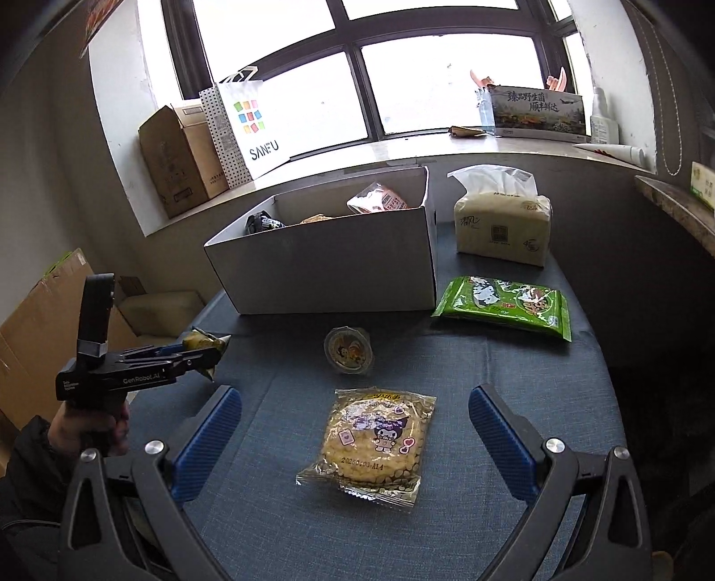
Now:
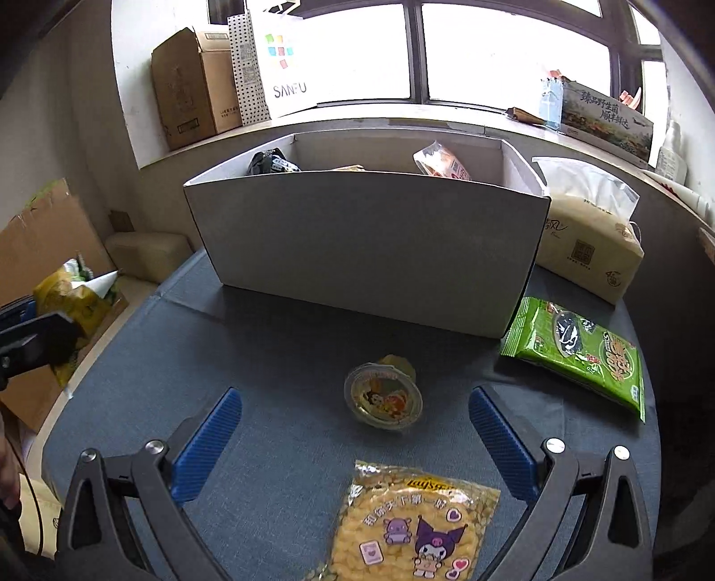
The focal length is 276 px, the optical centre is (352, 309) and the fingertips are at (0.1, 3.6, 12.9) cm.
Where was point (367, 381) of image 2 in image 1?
[336, 340]
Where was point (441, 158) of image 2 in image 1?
[375, 196]
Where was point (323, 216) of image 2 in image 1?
[299, 253]
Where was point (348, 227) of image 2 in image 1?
[315, 257]
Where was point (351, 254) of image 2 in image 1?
[322, 274]
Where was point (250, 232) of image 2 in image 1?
[255, 272]
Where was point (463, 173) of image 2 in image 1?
[395, 201]
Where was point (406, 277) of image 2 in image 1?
[357, 281]
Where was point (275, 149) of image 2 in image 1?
[262, 211]
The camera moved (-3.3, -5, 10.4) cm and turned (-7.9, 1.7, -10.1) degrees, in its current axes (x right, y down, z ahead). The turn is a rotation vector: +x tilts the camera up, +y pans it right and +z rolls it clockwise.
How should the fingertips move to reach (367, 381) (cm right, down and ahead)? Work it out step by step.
In image 1: (336, 340)
Lens distortion: small
Without the rotation = (336, 340) rotated by (7.9, -1.7, 10.1) degrees = (326, 298)
Parallax in y = 298 - 381 = -83 px
Pixels from centre = 298 - 309 = -11 px
Depth = (focal length * move down - pixels from centre * move ahead) / parallax = (276 * (-5) - (-11) * 10.4) / (-83) = (-1380 - (-114.4)) / (-83) = -1265.6 / (-83) = 15.2 cm
Right of the camera = (x - centre x) * depth / focal length = (367 - 352) * 15.2 / 276 = 0.8 cm
Down from the camera = (y - centre y) * depth / focal length = (381 - 309) * 15.2 / 276 = 4.0 cm
Offset = (right, down, depth) - fingertips = (0.8, 4.0, 15.2) - (0.1, 3.6, 12.9) = (0.7, 0.4, 2.3) cm
Between the fingers? no
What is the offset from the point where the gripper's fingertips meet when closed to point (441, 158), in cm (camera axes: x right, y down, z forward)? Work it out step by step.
In image 1: (375, 196)
Lens distortion: too large to triangulate
Estimated depth: about 21.0 cm
Right of the camera: about 7.9 cm
Down from the camera: about -13.4 cm
Offset = (right, down, depth) - fingertips = (7.9, -13.4, 21.0) - (0.1, 3.6, 12.9) = (7.8, -17.0, 8.1) cm
Between the fingers? no
